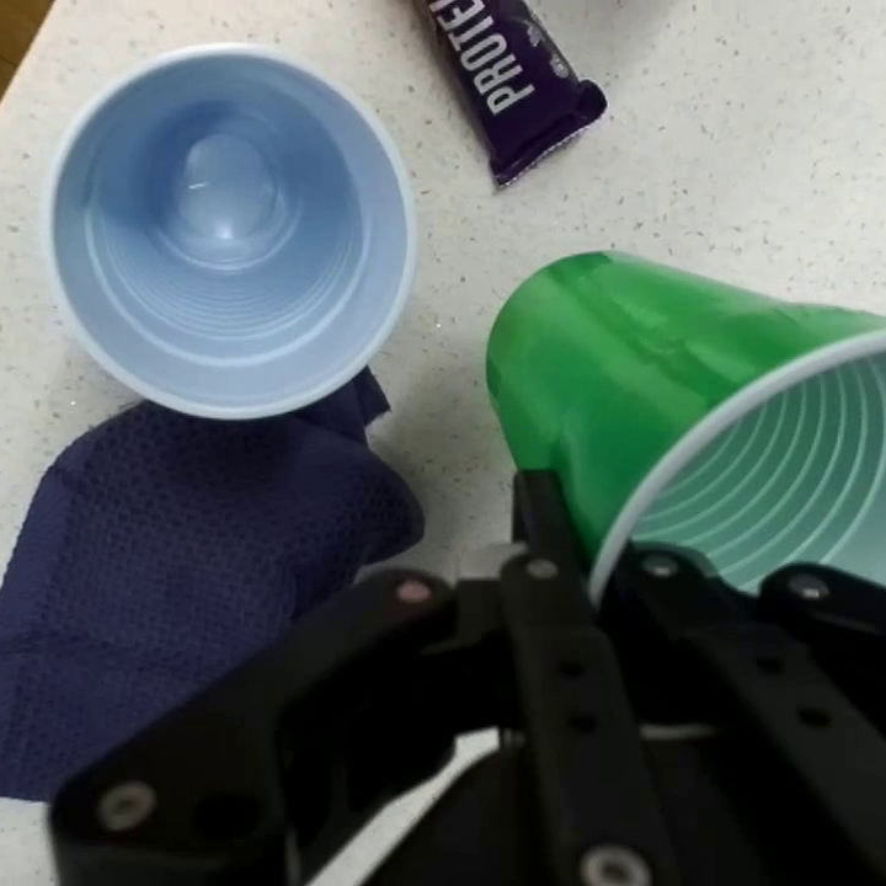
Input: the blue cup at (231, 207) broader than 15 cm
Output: No.
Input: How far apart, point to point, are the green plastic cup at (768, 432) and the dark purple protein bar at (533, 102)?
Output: The actual distance between the green plastic cup at (768, 432) and the dark purple protein bar at (533, 102) is close to 16.8 cm.
